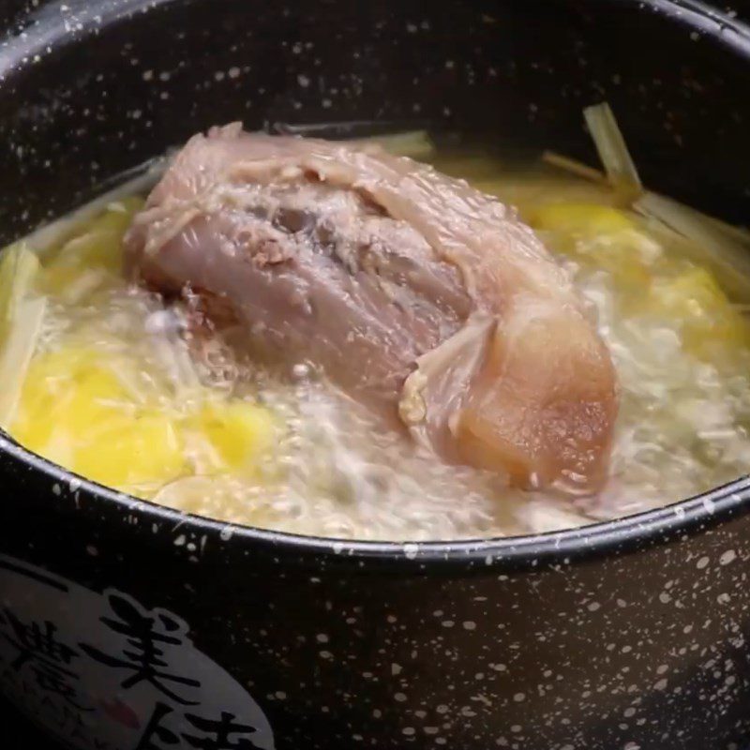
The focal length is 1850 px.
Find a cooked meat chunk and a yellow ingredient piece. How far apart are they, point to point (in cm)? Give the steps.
Cooked meat chunk: pixel (392, 294), depth ≈ 42.0 cm
Yellow ingredient piece: pixel (129, 426), depth ≈ 41.6 cm
Offset in the image plane ≈ 6.6 cm
Depth offset = 42.0 - 41.6 = 0.4 cm
Total distance = sqrt(offset in the image plane^2 + depth offset^2) = sqrt(6.6^2 + 0.4^2) = 6.6 cm
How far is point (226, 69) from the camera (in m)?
0.495
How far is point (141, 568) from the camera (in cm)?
33.8
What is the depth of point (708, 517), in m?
0.329
